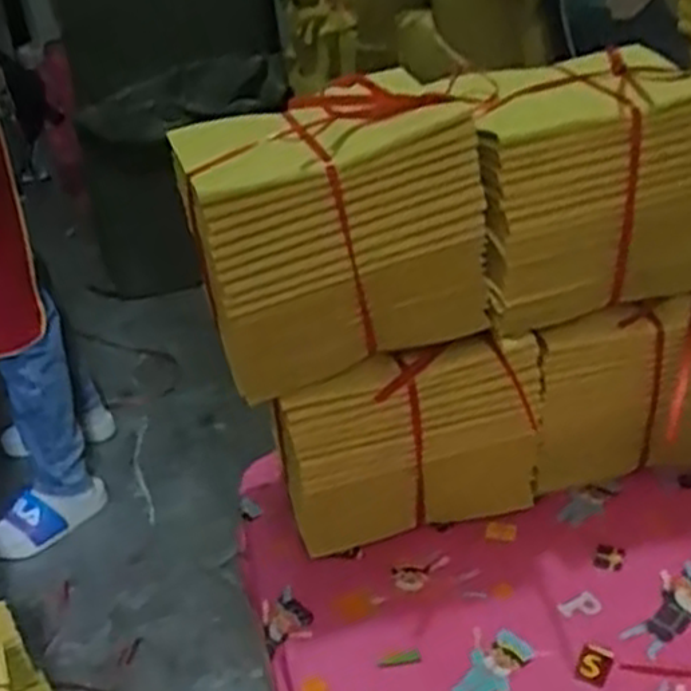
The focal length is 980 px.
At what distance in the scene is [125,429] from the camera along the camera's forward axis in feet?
6.565

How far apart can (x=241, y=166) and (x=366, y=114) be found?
0.079m

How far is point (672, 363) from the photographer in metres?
0.651

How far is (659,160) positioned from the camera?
0.590 m

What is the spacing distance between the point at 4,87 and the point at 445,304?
49.11 inches

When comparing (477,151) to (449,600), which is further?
(449,600)

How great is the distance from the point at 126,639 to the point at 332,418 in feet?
3.579

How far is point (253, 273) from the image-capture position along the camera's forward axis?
0.554 m

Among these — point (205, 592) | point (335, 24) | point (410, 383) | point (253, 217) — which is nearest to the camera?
point (253, 217)

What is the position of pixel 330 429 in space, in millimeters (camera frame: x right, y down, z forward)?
(-9, 51, 599)

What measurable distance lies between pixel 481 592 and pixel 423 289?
19.8 centimetres

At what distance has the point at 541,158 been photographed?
0.569 metres

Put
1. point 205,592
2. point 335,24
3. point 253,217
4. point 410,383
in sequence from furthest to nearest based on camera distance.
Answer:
point 335,24 > point 205,592 > point 410,383 > point 253,217

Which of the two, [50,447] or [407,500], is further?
[50,447]

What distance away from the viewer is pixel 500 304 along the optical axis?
1.989 ft

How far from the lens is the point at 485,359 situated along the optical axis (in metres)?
0.596

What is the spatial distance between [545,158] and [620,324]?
122 millimetres

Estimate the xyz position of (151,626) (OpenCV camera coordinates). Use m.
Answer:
(-0.313, 0.454, 1.557)

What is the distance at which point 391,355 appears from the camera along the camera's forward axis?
0.604 m

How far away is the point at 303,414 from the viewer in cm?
59.2

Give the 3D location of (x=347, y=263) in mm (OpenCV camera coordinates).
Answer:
(1, -46, 556)

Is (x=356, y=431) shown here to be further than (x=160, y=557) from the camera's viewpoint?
No

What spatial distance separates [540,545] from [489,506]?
0.042m
